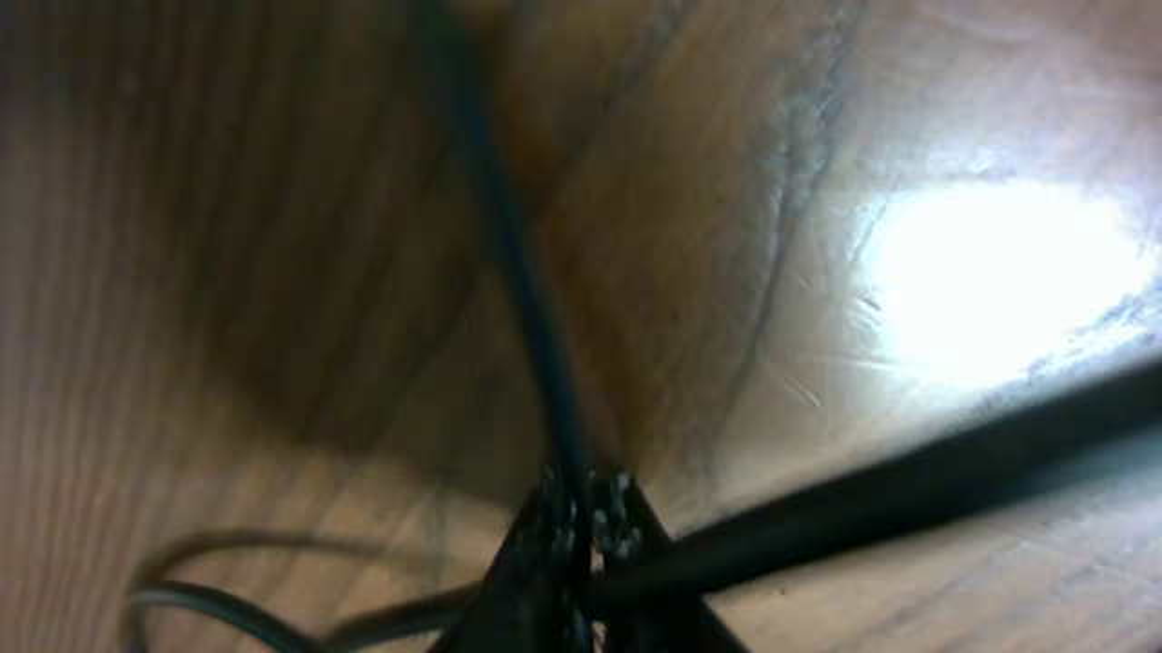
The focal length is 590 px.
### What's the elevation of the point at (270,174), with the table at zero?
Approx. 0.000m

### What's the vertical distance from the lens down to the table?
Approx. 0.071m

